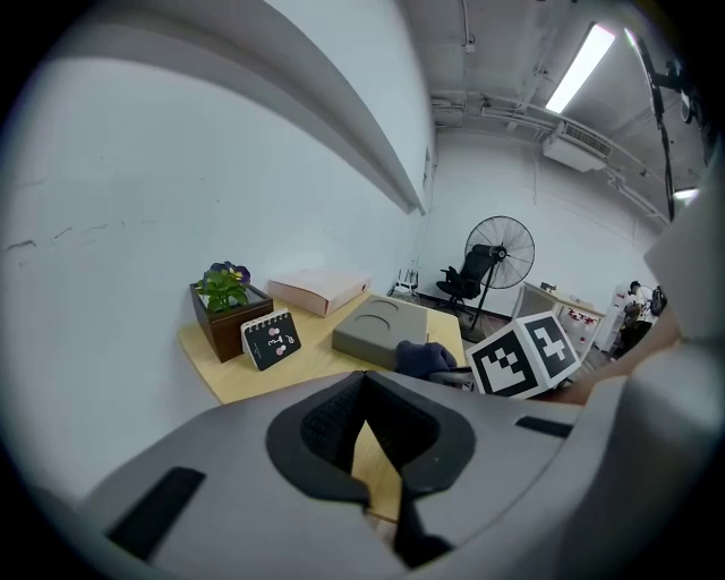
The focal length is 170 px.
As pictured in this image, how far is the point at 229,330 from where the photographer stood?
0.803 ft

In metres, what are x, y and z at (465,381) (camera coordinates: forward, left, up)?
(0.180, -0.128, -0.114)

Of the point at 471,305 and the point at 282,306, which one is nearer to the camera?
the point at 282,306

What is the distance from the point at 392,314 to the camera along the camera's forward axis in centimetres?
43.6

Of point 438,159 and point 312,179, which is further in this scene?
point 438,159

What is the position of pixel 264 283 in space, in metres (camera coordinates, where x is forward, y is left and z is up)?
(0.511, 0.318, 0.020)

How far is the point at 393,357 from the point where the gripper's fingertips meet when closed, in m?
0.213

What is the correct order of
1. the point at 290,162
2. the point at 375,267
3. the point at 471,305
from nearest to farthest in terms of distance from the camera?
1. the point at 290,162
2. the point at 375,267
3. the point at 471,305

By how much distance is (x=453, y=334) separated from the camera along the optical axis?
46.7 centimetres

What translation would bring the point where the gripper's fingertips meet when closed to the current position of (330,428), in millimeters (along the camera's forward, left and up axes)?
(-40, 24, -16)

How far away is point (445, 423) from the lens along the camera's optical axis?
0.171 feet

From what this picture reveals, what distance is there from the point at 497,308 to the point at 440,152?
289.5 cm

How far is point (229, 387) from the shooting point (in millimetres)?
206

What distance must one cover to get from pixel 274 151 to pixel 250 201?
17.7 cm

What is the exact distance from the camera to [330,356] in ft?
1.075

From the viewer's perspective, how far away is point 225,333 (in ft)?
0.787

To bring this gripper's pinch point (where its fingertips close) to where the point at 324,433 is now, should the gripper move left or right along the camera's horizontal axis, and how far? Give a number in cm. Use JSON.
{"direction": "left", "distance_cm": 2.6}

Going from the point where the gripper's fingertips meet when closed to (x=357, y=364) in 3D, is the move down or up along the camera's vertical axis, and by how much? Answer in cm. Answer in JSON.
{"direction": "down", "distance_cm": 9.2}

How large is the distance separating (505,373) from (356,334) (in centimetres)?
25.2

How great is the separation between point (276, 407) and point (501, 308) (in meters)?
3.479

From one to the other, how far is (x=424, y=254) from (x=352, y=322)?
2.717 m

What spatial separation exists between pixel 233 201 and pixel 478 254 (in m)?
2.797

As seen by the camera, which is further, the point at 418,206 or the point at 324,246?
the point at 418,206

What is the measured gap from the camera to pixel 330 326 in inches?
16.72

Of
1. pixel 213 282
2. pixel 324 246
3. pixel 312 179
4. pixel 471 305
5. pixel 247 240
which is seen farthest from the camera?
pixel 471 305

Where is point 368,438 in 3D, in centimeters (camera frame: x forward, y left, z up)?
(18.2, -0.8, -19.6)

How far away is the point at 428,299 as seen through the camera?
2946mm
